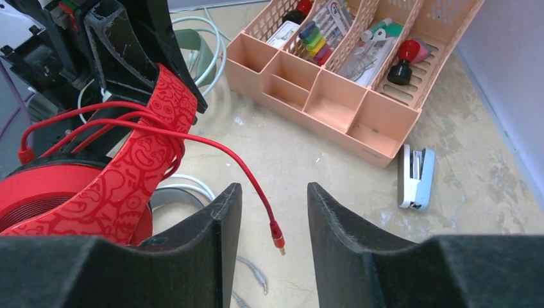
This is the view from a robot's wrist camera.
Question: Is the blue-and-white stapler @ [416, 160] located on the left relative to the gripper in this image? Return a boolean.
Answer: false

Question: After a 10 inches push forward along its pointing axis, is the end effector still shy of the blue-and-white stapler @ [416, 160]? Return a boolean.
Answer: false

